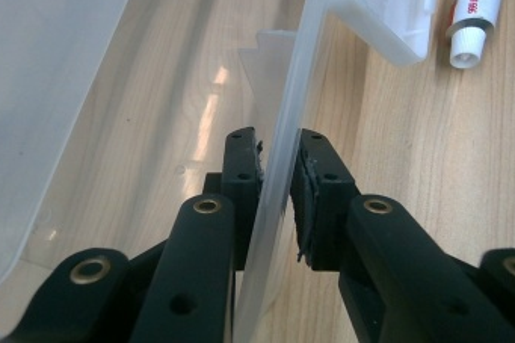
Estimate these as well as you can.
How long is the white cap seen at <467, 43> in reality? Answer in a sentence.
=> My estimate is 19mm.
